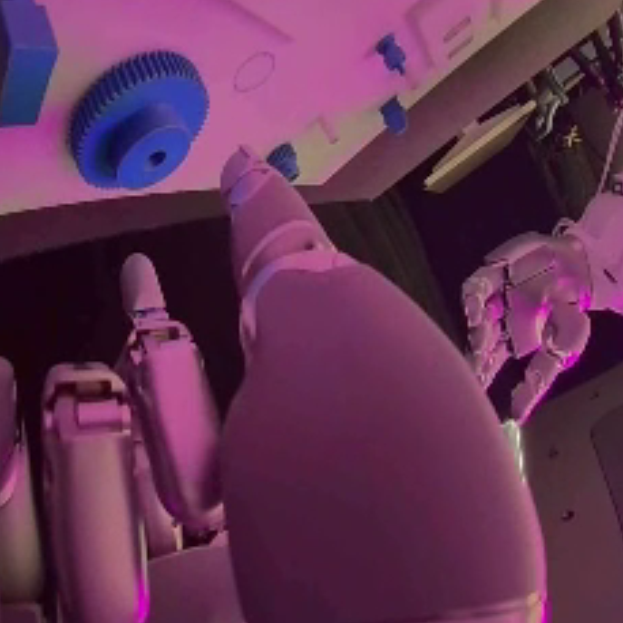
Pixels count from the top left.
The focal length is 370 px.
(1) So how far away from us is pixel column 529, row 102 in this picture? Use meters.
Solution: 1.380
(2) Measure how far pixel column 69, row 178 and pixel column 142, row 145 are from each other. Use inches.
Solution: 2.0
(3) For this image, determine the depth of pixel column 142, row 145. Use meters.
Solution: 0.125
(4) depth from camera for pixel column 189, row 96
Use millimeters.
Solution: 135
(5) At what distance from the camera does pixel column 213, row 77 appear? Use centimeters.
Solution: 15.3
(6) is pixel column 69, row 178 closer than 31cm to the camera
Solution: yep
